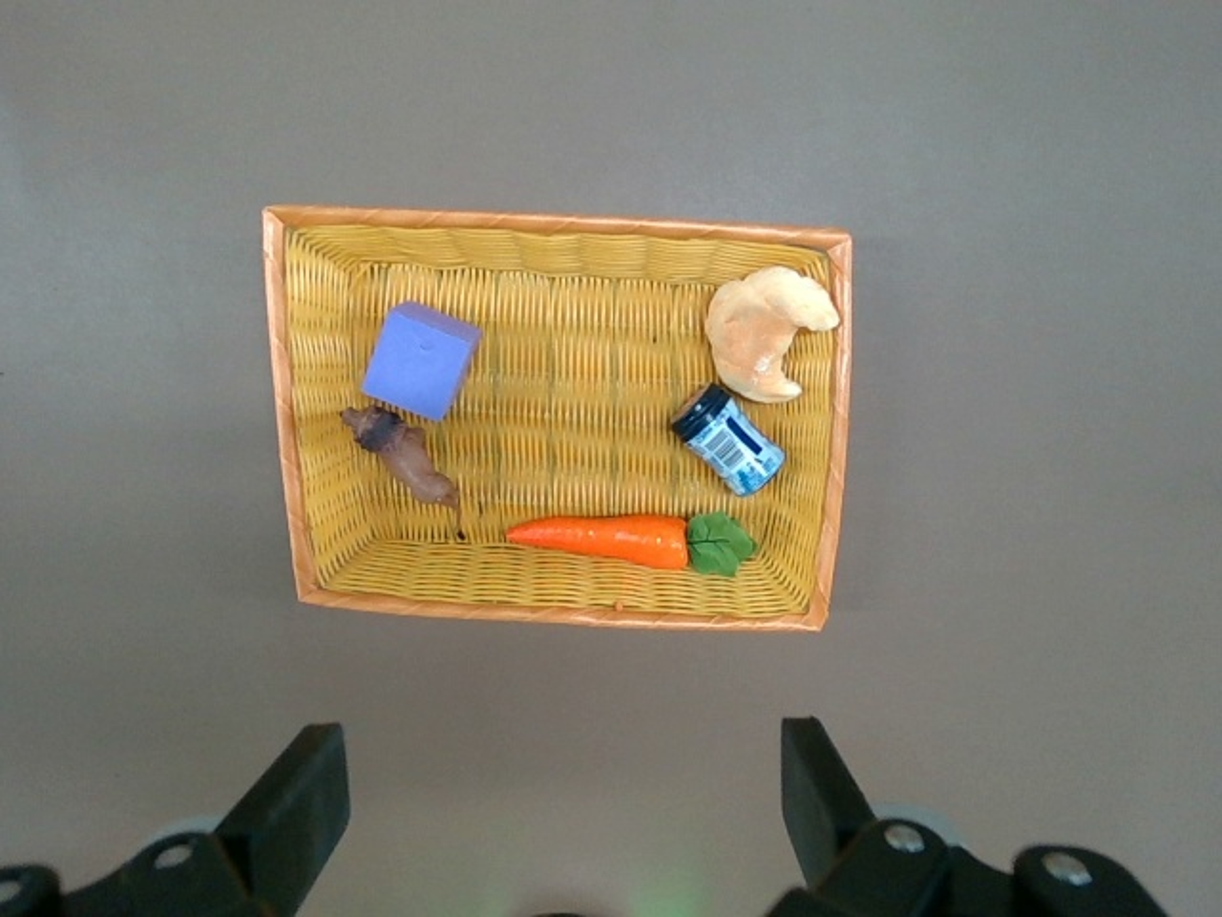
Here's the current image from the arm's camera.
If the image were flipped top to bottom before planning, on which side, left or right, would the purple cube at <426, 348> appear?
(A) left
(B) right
A

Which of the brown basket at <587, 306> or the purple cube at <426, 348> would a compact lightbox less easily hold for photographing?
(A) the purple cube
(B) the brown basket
B

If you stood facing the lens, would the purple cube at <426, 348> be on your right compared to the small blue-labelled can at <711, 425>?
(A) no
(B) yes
B

